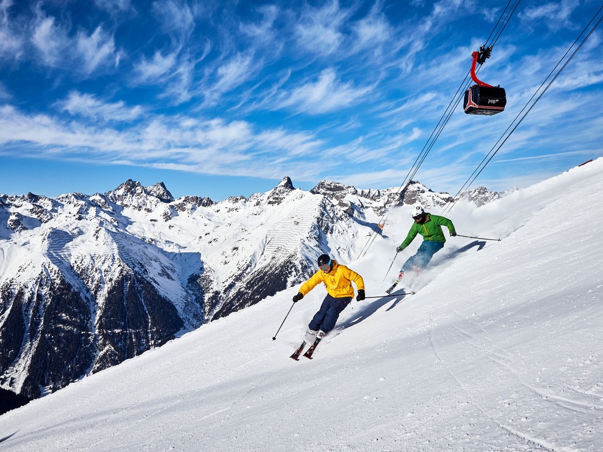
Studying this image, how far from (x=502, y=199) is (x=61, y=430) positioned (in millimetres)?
23512

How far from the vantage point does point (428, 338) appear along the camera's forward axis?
292 inches

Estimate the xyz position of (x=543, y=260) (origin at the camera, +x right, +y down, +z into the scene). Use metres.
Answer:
(6.74, 0.96, 9.93)

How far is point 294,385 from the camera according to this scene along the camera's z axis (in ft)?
24.7

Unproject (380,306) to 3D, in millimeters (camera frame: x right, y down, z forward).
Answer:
(2744, 2815, 12541)

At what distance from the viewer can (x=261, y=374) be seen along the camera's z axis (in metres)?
9.37

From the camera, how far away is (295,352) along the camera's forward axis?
1014cm

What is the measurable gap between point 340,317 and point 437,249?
448 centimetres

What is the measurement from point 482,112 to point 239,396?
13.9 meters

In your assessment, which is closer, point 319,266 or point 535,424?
point 535,424

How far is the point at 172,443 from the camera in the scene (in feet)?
21.1

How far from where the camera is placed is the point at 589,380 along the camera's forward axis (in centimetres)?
383

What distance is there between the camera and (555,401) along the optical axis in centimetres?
371

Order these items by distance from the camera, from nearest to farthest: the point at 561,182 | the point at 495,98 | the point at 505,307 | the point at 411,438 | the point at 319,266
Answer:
the point at 411,438 → the point at 505,307 → the point at 319,266 → the point at 495,98 → the point at 561,182

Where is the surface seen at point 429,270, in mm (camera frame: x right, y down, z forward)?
(5020, 1756, 14094)

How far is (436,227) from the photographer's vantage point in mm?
13493

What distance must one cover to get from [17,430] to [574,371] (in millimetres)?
15294

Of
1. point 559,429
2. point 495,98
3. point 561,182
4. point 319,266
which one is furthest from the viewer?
point 561,182

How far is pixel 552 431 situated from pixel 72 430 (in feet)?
35.2

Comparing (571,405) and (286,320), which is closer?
(571,405)

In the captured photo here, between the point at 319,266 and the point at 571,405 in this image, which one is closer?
the point at 571,405

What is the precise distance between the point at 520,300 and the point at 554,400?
4.38 m

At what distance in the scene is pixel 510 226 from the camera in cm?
1610
